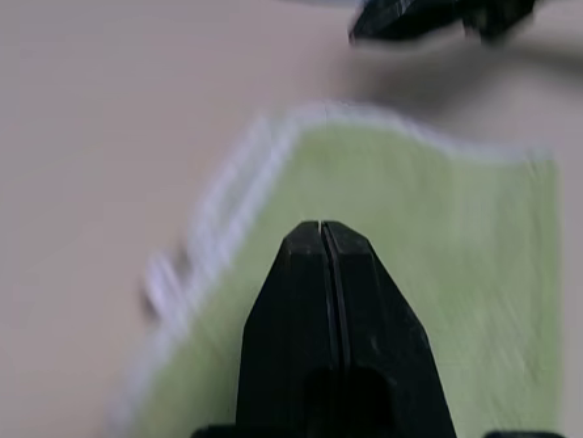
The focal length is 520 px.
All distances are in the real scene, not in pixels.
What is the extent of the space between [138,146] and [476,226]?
17.4 cm

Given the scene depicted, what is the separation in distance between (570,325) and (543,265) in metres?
0.029

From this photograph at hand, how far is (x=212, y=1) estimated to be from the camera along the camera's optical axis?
39.1 cm

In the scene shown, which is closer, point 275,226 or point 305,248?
point 305,248

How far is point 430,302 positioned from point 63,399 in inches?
5.47

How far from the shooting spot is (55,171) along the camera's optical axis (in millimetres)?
257

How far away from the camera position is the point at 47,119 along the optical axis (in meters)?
0.286

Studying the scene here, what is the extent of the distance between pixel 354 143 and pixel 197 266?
104 mm

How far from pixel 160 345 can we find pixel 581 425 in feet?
0.481

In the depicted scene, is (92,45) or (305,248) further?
(92,45)

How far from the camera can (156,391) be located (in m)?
0.177

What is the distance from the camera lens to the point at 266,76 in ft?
1.044

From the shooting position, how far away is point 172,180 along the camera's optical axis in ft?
0.832

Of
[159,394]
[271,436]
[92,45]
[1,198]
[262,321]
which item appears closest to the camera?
[271,436]

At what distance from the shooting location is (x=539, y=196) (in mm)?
252

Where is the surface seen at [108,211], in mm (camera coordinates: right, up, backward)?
(-86, 3, -239)

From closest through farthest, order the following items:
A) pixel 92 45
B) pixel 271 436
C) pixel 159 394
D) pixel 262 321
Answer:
pixel 271 436, pixel 262 321, pixel 159 394, pixel 92 45

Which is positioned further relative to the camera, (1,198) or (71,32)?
(71,32)

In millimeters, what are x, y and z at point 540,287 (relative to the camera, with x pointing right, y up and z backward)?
(102, -28, -216)

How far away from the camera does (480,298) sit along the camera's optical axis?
21.0 centimetres

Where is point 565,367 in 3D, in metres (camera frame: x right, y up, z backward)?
(0.099, -0.054, -0.194)

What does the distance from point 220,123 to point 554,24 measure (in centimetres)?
26.4

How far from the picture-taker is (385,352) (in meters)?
0.083
